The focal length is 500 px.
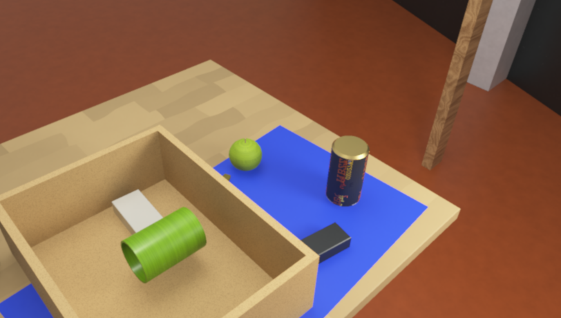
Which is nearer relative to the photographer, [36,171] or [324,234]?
[324,234]

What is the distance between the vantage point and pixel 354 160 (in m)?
0.849

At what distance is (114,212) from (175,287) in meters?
0.205

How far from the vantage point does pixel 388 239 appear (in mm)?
869

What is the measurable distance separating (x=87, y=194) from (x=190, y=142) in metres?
0.270

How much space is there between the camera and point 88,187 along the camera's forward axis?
841 millimetres

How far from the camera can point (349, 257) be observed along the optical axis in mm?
835

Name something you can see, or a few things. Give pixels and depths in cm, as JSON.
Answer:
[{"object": "mug", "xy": [163, 244], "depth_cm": 72.3}, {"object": "block", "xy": [328, 241], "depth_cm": 82.5}, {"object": "can", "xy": [347, 171], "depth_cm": 86.5}]

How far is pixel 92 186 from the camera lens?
33.34 inches

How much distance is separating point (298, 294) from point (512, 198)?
6.300 feet

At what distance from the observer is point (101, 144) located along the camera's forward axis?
104.0 centimetres

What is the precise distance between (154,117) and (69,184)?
1.133ft

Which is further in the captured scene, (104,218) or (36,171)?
(36,171)

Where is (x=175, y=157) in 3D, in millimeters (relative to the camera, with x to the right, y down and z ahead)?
(-185, -2, 877)

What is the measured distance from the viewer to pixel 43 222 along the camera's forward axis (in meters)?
0.813

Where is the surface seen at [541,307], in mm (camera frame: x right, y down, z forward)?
(972, 553, 1860)

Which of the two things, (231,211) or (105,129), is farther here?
(105,129)

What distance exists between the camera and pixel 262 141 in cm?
106.9
